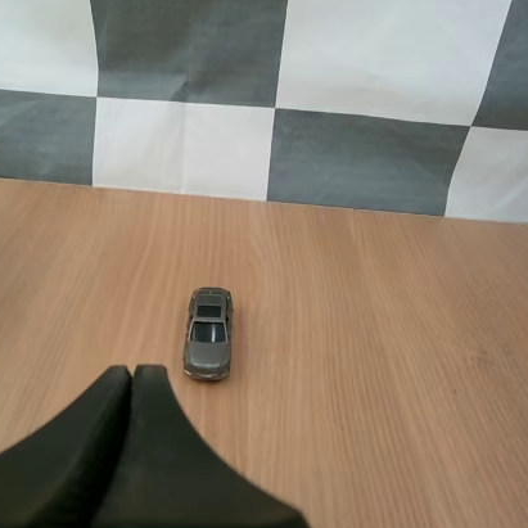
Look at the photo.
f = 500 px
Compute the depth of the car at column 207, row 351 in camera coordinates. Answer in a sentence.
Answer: The range from the camera to the car at column 207, row 351 is 27 centimetres.
